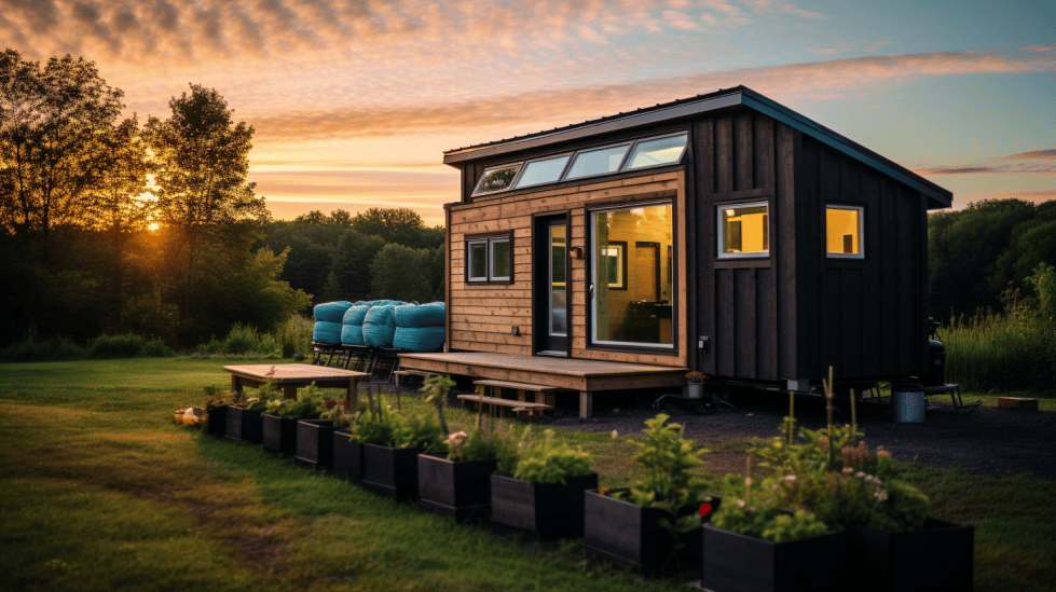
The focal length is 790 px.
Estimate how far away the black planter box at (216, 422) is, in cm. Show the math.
Edge pixels: (217, 405), (216, 436)
Physical size ≈ 28.3 cm
Size in pixels = sqrt((217 - 216)^2 + (436 - 405)^2) = 31 px
Depth = focal length * physical size / size in pixels = 790 * 28.3 / 31 = 721.2 cm
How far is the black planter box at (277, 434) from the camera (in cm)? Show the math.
Edge pixels: (279, 416), (279, 453)
Physical size ≈ 29.0 cm
Size in pixels = 453 - 416 = 37 px
Depth = focal length * physical size / size in pixels = 790 * 29.0 / 37 = 619.2 cm
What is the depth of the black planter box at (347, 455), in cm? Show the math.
Edge pixels: (346, 428), (346, 478)
Physical size ≈ 33.9 cm
Size in pixels = 478 - 428 = 50 px
Depth = focal length * physical size / size in pixels = 790 * 33.9 / 50 = 535.6 cm
